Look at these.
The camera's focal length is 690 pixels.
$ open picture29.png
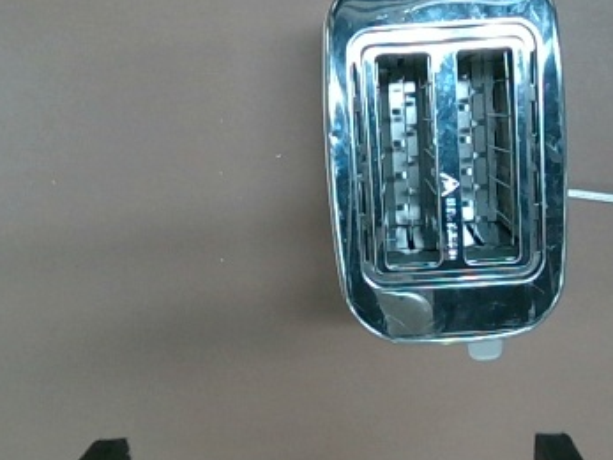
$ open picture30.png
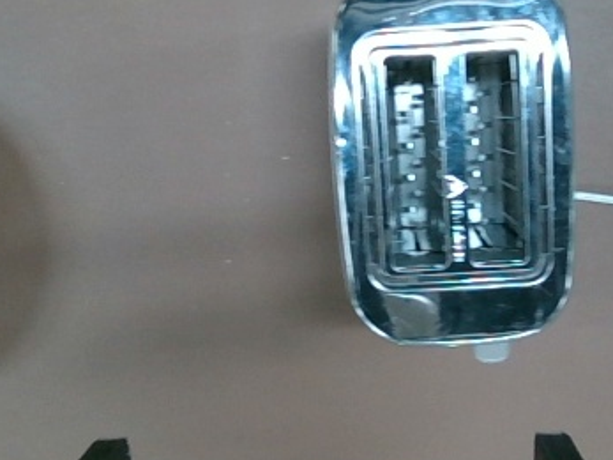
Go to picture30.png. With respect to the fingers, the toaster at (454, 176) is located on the right.
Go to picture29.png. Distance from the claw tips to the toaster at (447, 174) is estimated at 296 mm.
